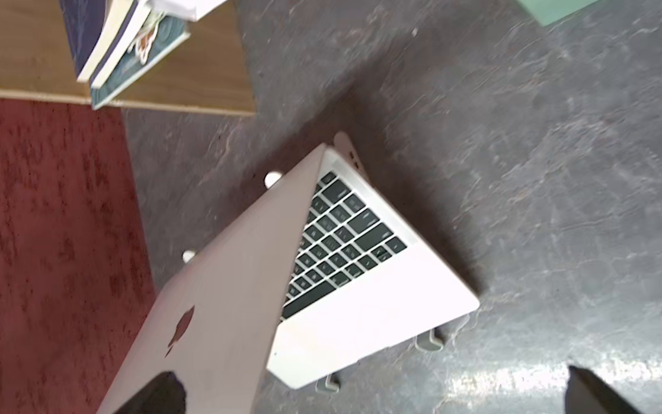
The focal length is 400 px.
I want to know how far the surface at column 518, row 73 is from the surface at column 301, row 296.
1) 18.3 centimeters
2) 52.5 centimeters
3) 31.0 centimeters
3
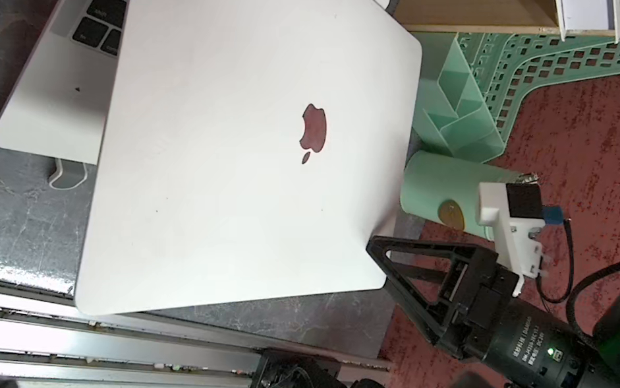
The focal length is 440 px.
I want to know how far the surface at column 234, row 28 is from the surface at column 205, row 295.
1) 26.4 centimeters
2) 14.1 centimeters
2
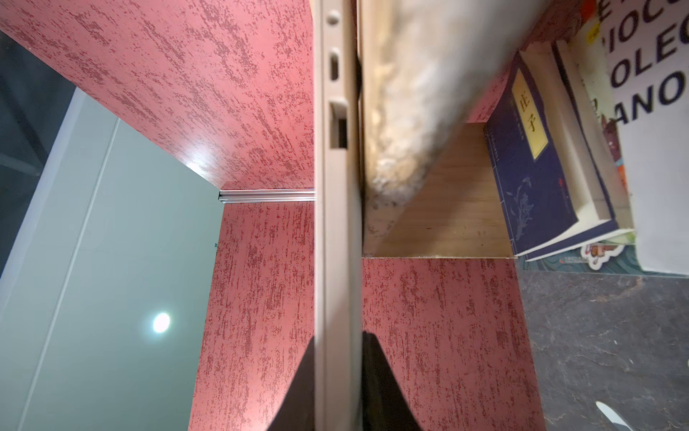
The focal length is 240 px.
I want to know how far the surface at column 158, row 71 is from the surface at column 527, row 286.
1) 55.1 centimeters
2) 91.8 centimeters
2
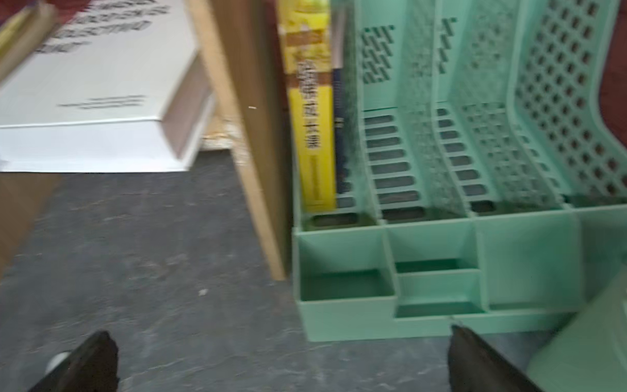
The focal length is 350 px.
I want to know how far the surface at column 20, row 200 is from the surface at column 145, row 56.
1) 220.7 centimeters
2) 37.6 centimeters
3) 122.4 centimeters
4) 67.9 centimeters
2
